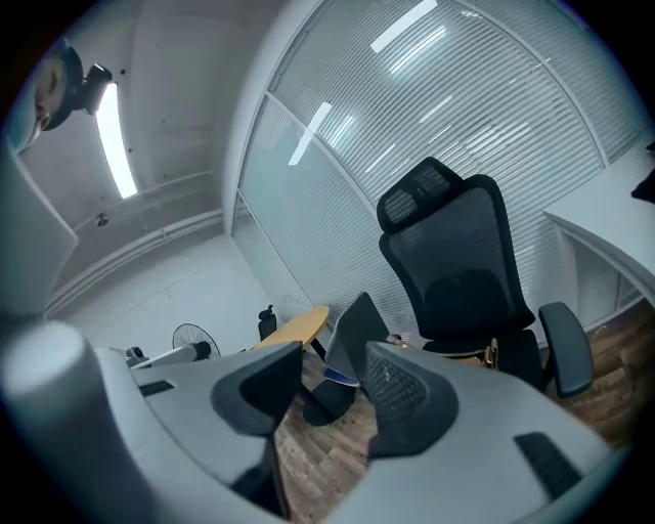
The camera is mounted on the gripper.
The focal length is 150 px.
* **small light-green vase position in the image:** Not in view.
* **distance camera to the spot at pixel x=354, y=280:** 1066 mm.
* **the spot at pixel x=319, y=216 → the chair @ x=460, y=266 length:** 828 mm.
